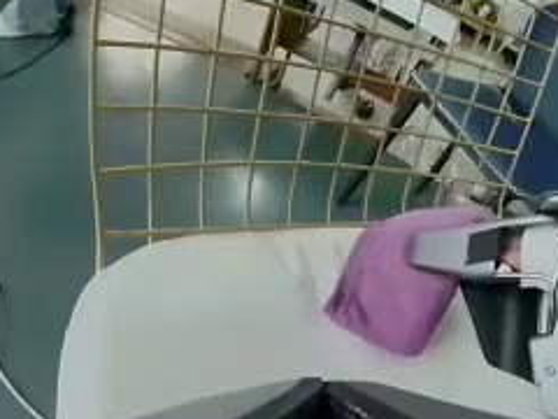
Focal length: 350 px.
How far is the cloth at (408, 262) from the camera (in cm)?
25.5
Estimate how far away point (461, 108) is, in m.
0.685
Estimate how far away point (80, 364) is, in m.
0.148
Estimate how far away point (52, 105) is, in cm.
82.7
